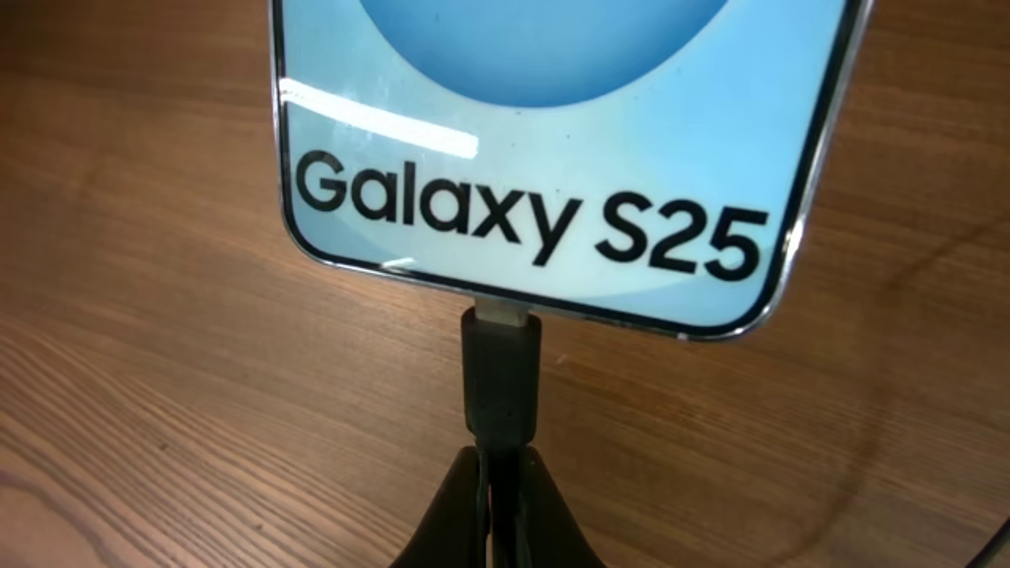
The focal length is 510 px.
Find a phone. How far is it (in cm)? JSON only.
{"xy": [553, 152], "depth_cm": 6.4}
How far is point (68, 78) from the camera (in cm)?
52.0
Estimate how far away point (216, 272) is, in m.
0.41
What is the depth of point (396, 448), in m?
0.34
